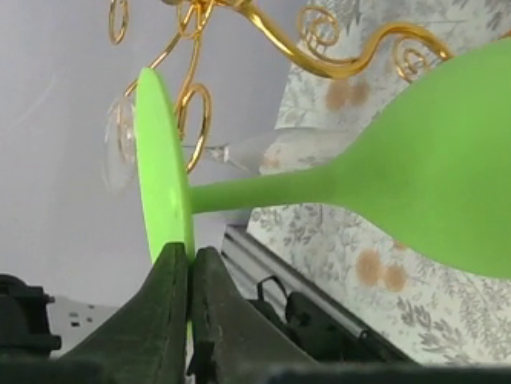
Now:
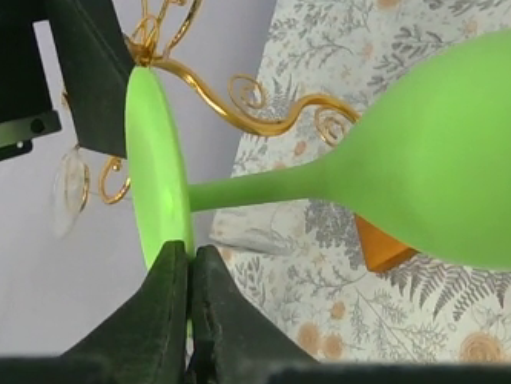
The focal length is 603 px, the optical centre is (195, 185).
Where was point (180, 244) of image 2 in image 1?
on the gripper
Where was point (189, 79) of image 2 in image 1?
[256, 20]
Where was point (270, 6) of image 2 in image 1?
out of view
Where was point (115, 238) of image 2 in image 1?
hidden
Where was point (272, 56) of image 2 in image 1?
out of view
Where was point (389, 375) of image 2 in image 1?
on the gripper
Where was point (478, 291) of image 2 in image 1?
out of view
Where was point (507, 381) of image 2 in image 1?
on the gripper
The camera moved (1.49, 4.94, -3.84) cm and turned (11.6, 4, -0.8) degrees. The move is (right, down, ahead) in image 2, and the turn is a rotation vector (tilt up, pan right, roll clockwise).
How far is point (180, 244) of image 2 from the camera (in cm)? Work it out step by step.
Same point in image 1: it moves with the camera, so can't triangulate
Estimated depth: about 14.1 cm
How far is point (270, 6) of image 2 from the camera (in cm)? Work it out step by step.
Same point in image 1: out of view, so can't triangulate
Estimated depth: about 96.6 cm
